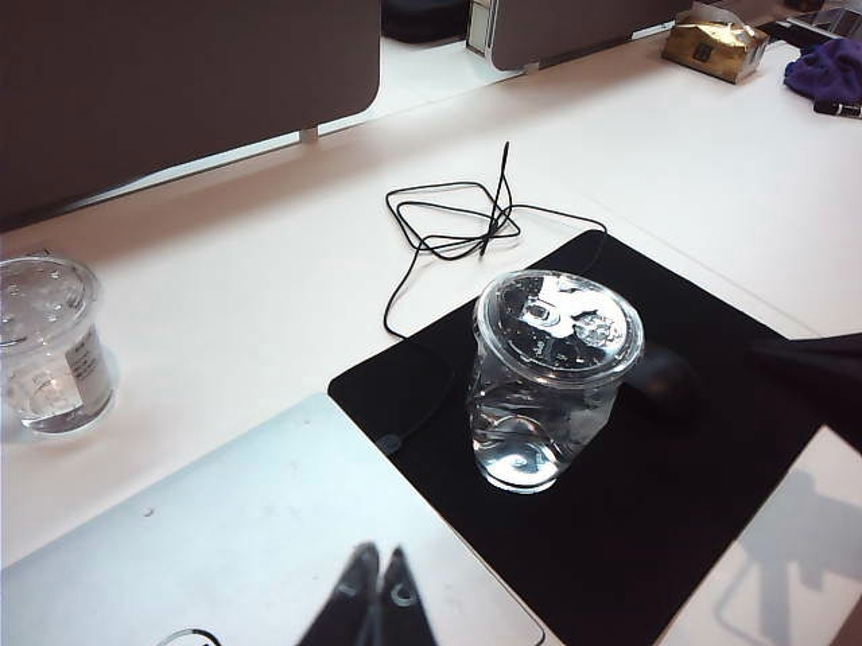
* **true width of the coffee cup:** 8.6 centimetres
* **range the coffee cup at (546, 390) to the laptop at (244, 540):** 20.6 centimetres
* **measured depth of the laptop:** 37.6 centimetres
